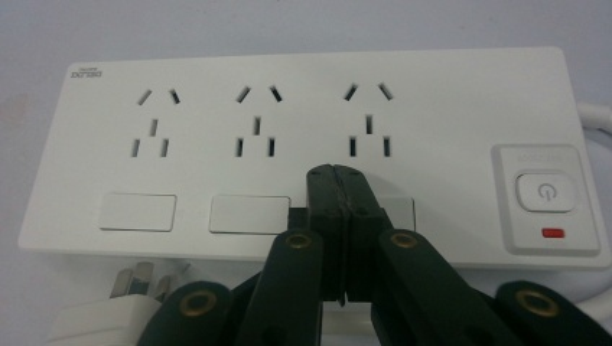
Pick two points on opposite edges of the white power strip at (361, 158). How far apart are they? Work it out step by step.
Physical span ≈ 21.3 cm
Endpoints: (42, 158), (588, 158)
Span in the image = 588 − 42 = 546 px
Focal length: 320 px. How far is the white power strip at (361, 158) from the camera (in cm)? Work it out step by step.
Depth = focal length × physical span / span in the image = 320 × 21.3 / 546 = 12.5 cm
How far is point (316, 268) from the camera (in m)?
0.064
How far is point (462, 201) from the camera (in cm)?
11.1
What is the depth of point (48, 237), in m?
0.122
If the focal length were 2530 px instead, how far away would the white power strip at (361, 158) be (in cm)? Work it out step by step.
Depth = focal length × physical span / span in the image = 2530 × 21.3 / 546 = 98.7 cm
